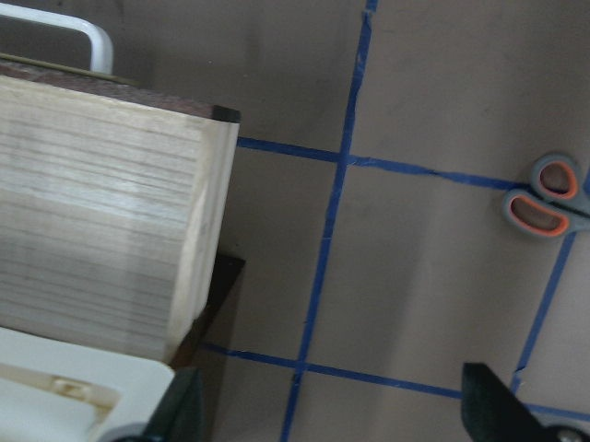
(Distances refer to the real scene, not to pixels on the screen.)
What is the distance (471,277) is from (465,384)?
1.073 ft

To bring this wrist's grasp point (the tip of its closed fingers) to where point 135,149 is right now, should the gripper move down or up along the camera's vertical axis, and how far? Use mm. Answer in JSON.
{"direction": "up", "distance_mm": 110}

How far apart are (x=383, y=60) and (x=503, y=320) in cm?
29.7

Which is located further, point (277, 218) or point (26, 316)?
point (277, 218)

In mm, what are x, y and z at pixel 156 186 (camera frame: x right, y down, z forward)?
(-105, -26, 319)

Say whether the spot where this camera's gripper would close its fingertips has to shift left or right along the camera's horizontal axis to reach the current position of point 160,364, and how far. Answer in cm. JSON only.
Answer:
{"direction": "left", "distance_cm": 9.2}

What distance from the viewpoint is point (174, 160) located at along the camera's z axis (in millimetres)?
314

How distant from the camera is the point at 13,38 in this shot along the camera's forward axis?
0.42 m

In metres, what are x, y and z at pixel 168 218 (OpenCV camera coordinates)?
(-0.097, -0.002, 0.324)

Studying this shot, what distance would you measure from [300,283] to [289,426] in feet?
0.61

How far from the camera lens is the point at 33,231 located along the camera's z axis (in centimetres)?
33.3

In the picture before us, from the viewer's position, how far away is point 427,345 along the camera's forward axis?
470mm

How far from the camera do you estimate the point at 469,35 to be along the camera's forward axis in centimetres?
38.4

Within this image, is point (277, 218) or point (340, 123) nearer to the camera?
point (340, 123)

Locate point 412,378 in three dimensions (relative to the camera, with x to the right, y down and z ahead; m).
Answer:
(0.130, 0.178, 0.482)

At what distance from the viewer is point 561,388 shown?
18.56 inches

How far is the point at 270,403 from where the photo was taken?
19.89 inches

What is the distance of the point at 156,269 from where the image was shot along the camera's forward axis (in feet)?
1.09

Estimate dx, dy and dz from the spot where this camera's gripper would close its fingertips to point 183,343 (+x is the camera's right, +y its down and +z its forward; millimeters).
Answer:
(-90, 27, 136)

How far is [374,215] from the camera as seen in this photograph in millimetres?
435

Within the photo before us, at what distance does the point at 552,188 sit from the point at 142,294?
388 mm

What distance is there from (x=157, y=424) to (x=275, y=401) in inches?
16.65

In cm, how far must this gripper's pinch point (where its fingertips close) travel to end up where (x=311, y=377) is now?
35.3

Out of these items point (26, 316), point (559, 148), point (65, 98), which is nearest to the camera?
point (65, 98)

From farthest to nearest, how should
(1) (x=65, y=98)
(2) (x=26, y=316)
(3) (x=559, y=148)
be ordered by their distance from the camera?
(3) (x=559, y=148), (2) (x=26, y=316), (1) (x=65, y=98)

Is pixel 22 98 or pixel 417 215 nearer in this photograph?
pixel 22 98

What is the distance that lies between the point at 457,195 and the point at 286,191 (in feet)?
0.56
